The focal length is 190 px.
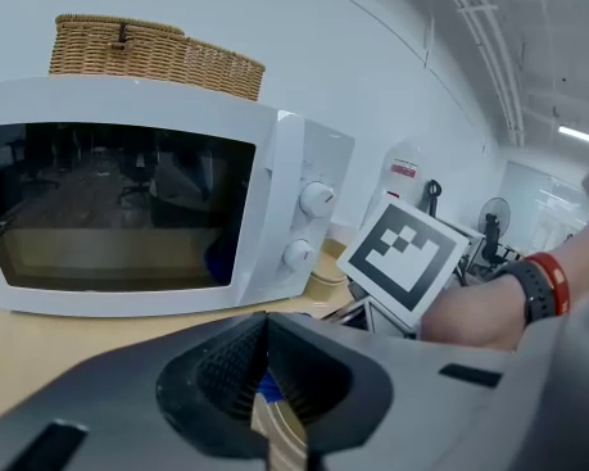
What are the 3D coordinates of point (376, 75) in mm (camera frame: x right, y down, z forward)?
(655, -1160, 1138)

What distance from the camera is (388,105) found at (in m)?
1.302

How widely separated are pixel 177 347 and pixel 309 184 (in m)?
0.191

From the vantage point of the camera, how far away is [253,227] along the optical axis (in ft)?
0.628

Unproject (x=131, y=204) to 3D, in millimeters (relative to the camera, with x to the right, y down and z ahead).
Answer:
(-137, -24, 128)

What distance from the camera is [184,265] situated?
0.182 meters

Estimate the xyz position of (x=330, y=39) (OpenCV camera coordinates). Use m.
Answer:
(0.278, -1.215, 0.880)

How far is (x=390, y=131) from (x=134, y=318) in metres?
1.854

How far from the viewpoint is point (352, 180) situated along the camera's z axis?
1.451 meters

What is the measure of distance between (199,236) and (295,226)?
11.0cm

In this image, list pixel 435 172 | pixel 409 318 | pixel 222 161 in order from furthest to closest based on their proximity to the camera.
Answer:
pixel 435 172
pixel 222 161
pixel 409 318

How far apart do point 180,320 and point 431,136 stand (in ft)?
8.121

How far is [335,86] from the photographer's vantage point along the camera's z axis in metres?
1.046

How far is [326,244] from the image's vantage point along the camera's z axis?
0.467m

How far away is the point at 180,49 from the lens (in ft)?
0.501

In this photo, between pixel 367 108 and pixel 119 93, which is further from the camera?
pixel 367 108

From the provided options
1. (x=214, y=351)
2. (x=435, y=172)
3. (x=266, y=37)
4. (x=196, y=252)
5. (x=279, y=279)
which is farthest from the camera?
(x=435, y=172)

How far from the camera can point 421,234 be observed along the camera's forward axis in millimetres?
116

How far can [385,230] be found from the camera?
12.7 centimetres

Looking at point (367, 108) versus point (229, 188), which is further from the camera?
point (367, 108)

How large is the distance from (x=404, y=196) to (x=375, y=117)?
67.0 centimetres

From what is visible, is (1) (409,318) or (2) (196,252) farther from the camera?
(2) (196,252)

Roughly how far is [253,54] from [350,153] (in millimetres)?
1029
